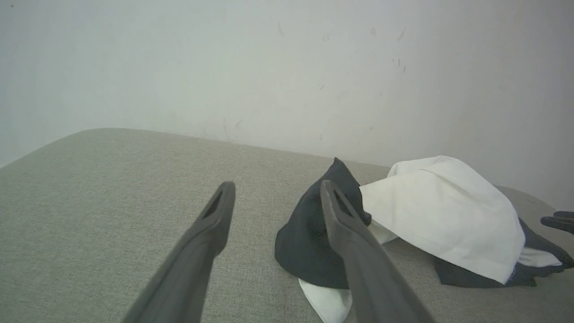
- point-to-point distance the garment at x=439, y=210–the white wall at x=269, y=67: 0.440 m
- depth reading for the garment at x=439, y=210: 0.233 m
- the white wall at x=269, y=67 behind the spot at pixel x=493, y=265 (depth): 0.307 m
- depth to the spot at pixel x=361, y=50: 0.493 m
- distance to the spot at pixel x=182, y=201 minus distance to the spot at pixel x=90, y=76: -0.263 m
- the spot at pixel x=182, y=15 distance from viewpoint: 0.465 m
